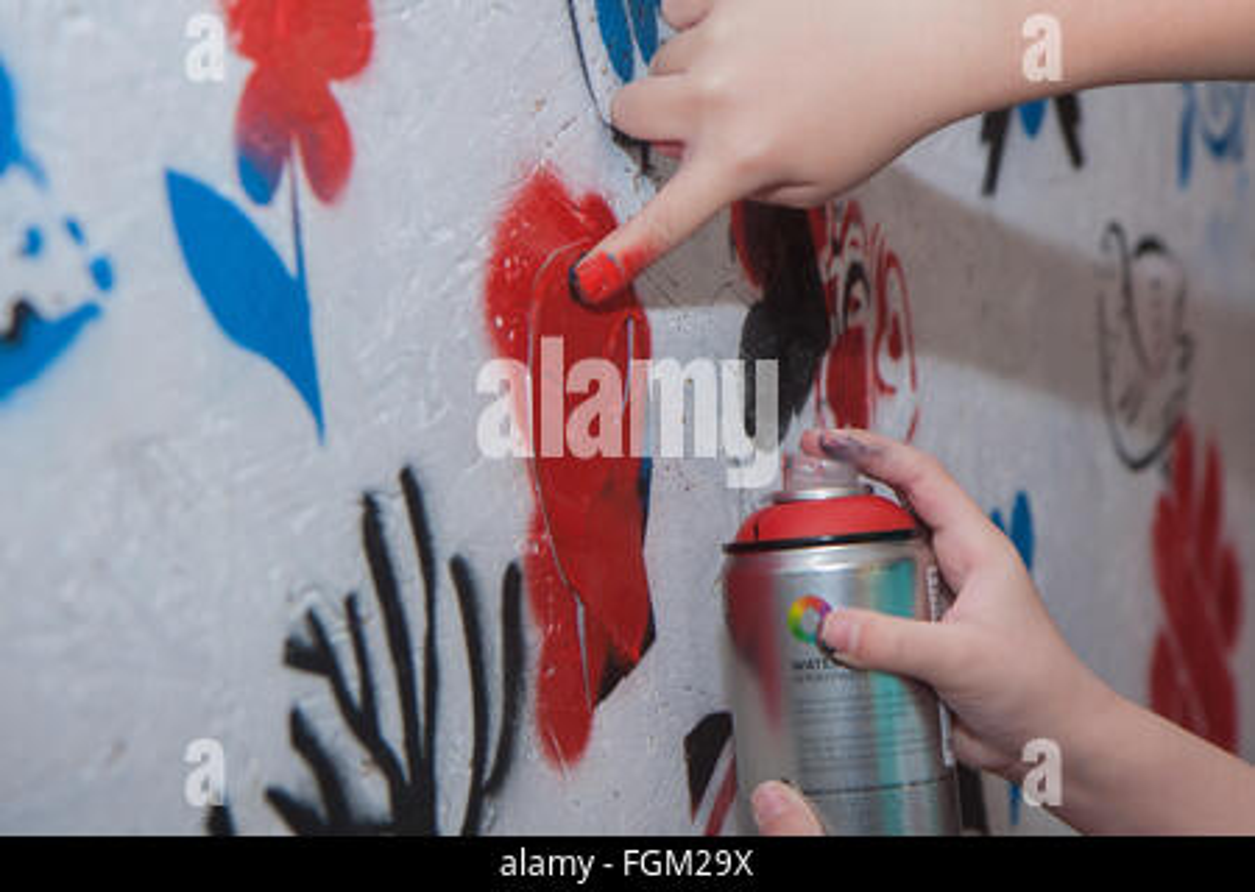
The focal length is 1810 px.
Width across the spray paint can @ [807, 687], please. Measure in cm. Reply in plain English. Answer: The spray paint can @ [807, 687]: about 6.4 centimeters.
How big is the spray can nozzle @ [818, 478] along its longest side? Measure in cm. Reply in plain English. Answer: I'd guess 2.7 centimeters.
